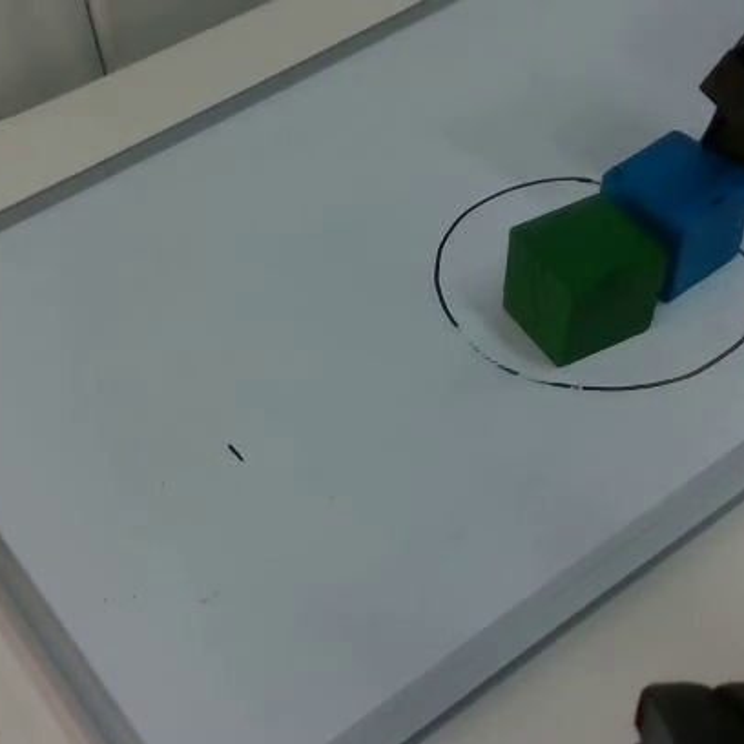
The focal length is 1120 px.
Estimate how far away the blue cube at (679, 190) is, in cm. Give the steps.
Physical size ≈ 6.6 cm
Endpoints: (651, 144), (725, 263)
Apparent size = sqrt((725 - 651)^2 + (263 - 144)^2) = 140 px
Distance = focal length * physical size / apparent size = 1120 * 6.6 / 140 = 52.8 cm
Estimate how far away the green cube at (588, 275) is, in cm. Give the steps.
Physical size ≈ 7.3 cm
Endpoints: (507, 309), (661, 245)
Apparent size = sqrt((661 - 507)^2 + (309 - 245)^2) = 167 px
Distance = focal length * physical size / apparent size = 1120 * 7.3 / 167 = 49.0 cm
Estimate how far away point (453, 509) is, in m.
0.47
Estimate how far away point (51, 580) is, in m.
0.47
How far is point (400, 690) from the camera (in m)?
0.42
